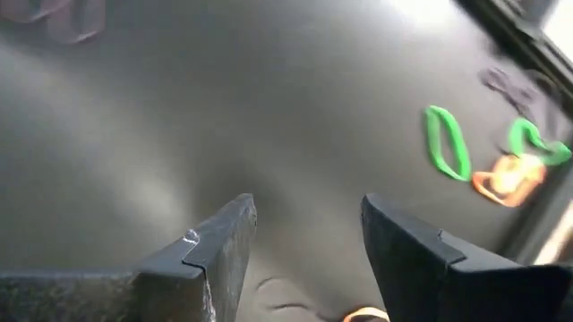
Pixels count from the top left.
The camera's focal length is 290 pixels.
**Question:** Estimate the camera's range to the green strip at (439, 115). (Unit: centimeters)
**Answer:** Estimated at 29.6 cm.

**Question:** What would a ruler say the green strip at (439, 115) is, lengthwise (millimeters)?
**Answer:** That's around 78 mm.

